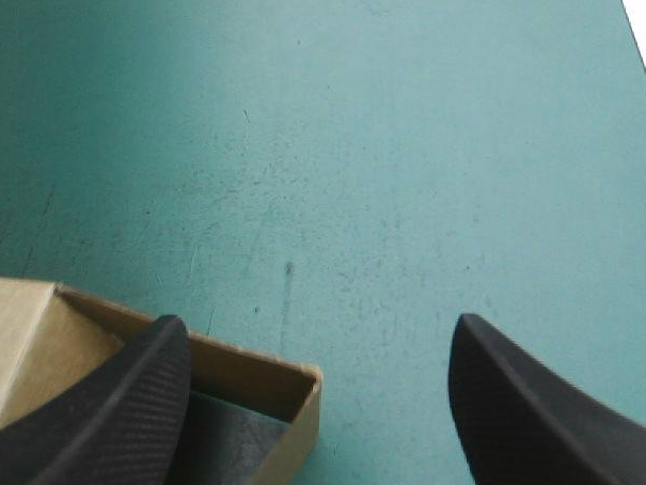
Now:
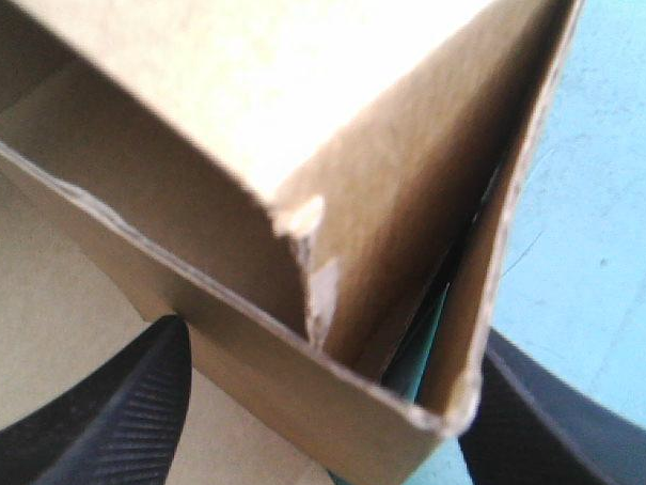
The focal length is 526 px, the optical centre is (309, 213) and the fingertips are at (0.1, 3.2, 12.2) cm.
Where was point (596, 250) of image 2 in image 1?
[249, 304]
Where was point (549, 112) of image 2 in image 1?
[185, 218]
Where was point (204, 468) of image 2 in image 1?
out of view
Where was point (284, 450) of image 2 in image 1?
out of view
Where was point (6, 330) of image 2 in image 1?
out of view
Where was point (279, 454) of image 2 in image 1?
out of view
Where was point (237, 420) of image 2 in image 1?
out of view
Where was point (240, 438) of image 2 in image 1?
out of view
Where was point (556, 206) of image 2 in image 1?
[215, 286]
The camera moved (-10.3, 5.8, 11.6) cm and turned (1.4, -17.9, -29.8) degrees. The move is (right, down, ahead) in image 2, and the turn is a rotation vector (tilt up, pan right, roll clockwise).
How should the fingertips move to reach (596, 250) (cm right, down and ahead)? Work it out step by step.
Match in image 1: (249, 304)
Lens distortion: small
Without the rotation = (249, 304) rotated by (-1.4, 17.9, 29.8) degrees = (366, 317)
Shift in x = 366 - 596 = -230 px
Pixels from centre = 366 - 309 = 57 px
Depth = (focal length * move right - pixels from centre * move ahead) / shift = (526 * (-10.3) - 57 * 11.6) / (-230) = (-5417.8 - 661.2) / (-230) = -6079 / (-230) = 26.4 cm
Right of the camera ~ 14.2 cm
Down from the camera ~ 1.8 cm
Offset = (right, down, depth) - fingertips = (14.2, 1.8, 26.4) - (0.1, 3.2, 12.2) = (14.1, -1.4, 14.2) cm
Between the fingers? no
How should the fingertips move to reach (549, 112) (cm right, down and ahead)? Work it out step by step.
Match in image 1: (185, 218)
Lens distortion: small
Without the rotation = (185, 218) rotated by (-1.4, 17.9, 29.8) degrees = (355, 211)
Shift in x = 355 - 549 = -194 px
Pixels from centre = 355 - 309 = 46 px
Depth = (focal length * move right - pixels from centre * move ahead) / shift = (526 * (-10.3) - 46 * 11.6) / (-194) = (-5417.8 - 533.6) / (-194) = -5951.4 / (-194) = 30.7 cm
Right of the camera ~ 13.8 cm
Down from the camera ~ -5.8 cm
Offset = (right, down, depth) - fingertips = (13.8, -5.8, 30.7) - (0.1, 3.2, 12.2) = (13.7, -9.0, 18.5) cm
Between the fingers? no
